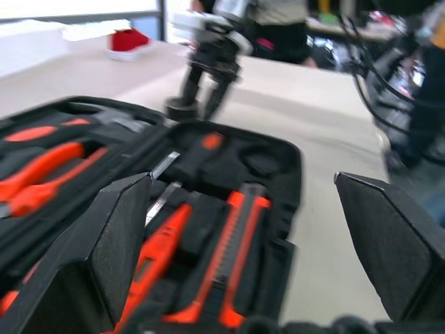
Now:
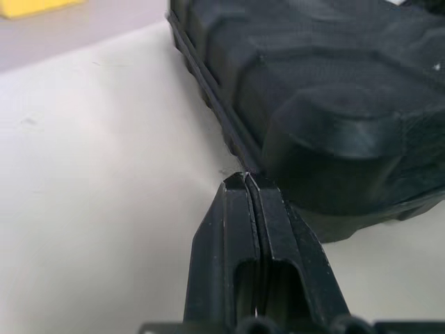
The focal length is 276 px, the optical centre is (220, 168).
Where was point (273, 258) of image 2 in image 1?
on the gripper
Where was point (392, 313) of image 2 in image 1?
out of view
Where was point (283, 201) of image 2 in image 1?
on the gripper
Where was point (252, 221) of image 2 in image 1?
on the gripper
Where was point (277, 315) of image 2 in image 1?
on the gripper
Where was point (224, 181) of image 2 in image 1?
on the gripper
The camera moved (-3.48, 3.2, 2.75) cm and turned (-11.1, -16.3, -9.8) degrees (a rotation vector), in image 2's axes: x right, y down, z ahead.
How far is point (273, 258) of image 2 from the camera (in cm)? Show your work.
Match in image 1: it moves with the camera, so can't triangulate
Depth by eye ≈ 5.9 cm
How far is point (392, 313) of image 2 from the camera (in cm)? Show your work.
Match in image 1: out of view, so can't triangulate
Depth by eye ≈ 10.0 cm
